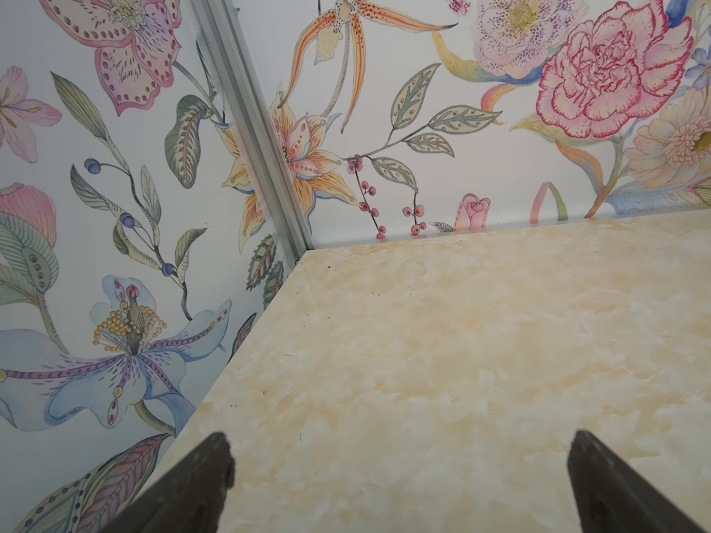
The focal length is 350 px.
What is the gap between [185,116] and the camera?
0.423 meters

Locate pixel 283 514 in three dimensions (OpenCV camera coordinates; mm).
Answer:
(-43, 146, 231)

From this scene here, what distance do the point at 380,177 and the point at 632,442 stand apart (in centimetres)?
40.3

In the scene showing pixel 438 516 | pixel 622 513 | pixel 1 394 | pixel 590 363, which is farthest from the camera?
pixel 1 394

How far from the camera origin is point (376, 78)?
0.438 metres

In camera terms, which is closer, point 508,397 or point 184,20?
point 508,397

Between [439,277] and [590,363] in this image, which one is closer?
[590,363]

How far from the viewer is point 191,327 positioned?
0.412m

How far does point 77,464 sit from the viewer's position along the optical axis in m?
0.308

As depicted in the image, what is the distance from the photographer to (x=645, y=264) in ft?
1.021

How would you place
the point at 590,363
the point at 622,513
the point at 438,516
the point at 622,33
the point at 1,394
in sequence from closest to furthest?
the point at 622,513 → the point at 438,516 → the point at 590,363 → the point at 1,394 → the point at 622,33

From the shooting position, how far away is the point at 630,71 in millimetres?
346

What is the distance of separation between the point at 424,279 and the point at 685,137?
353mm

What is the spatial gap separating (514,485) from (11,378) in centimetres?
34.2

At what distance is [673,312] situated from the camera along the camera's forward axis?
25.8cm

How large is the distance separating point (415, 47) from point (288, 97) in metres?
0.185

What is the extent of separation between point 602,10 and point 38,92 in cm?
52.3

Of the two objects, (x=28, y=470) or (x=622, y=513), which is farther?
(x=28, y=470)

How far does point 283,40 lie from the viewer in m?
0.451

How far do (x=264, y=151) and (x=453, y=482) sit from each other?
17.81 inches

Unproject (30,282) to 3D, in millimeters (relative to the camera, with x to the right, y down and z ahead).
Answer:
(-234, 10, 290)

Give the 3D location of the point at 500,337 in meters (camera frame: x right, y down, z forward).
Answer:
(0.130, 0.059, 0.293)

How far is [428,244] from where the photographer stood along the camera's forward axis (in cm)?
45.8
